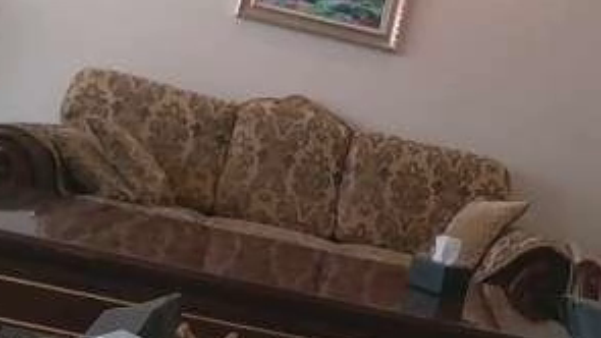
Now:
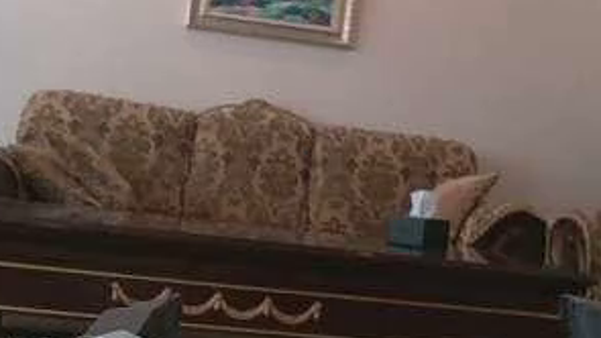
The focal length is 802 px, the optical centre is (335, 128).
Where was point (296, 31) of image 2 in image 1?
[344, 30]
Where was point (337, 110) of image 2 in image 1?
[376, 114]
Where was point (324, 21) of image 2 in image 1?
[374, 22]
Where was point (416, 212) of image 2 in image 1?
[438, 257]
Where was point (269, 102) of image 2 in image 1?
[310, 100]
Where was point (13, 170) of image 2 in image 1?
[53, 154]
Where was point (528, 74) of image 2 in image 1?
[574, 96]
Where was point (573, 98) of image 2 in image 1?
out of view
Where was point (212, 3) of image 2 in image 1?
out of view
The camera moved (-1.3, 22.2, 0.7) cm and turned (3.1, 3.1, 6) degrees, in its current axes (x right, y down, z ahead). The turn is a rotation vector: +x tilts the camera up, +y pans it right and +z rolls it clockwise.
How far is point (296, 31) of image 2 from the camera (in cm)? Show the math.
In image 1: (344, 30)
Lens distortion: small
Corrected for the turn = (344, 30) rotated by (-3.1, -3.1, -6) degrees = (293, 76)
Disparity in y = 76 - 31 = 45 px
Pixels from centre = 76 - 128 = -52 px
Depth = (focal length × move down - pixels from centre × move ahead) / disparity = (802 × 22.2 - (-52) × 0.7) / 45 = (17804.4 - (-36.4)) / 45 = 17840.8 / 45 = 396.5 cm
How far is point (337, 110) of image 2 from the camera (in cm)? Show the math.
In image 1: (376, 114)
Lens distortion: small
Corrected for the turn = (376, 114) rotated by (-3.1, -3.1, -6) degrees = (333, 155)
Disparity in y = 155 - 110 = 45 px
Pixels from centre = 155 - 128 = 27 px
Depth = (focal length × move down - pixels from centre × move ahead) / disparity = (802 × 22.2 - 27 × 0.7) / 45 = (17804.4 - 18.9) / 45 = 17785.5 / 45 = 395.2 cm
